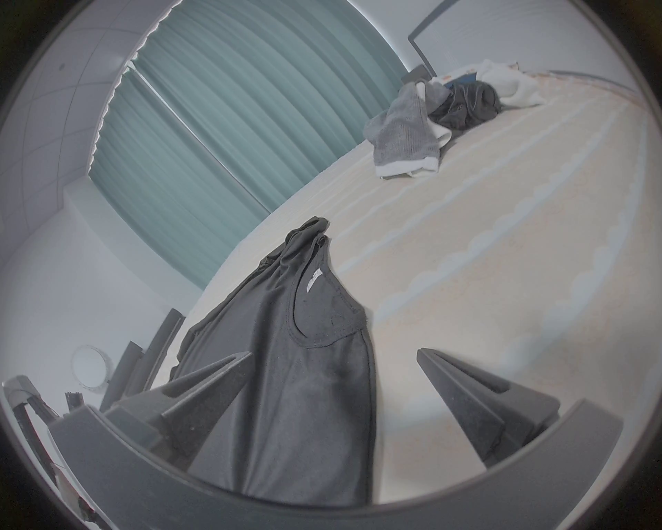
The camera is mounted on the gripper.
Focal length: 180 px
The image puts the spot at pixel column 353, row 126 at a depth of 119.2cm.
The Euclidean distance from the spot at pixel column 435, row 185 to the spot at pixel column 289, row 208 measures 72.7cm.
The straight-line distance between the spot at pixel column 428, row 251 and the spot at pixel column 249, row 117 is 168.7cm.
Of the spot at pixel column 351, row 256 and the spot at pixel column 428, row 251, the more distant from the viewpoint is the spot at pixel column 351, row 256.
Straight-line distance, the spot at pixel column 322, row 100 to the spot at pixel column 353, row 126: 32.1cm.
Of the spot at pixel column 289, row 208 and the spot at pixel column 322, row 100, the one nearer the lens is the spot at pixel column 289, row 208.
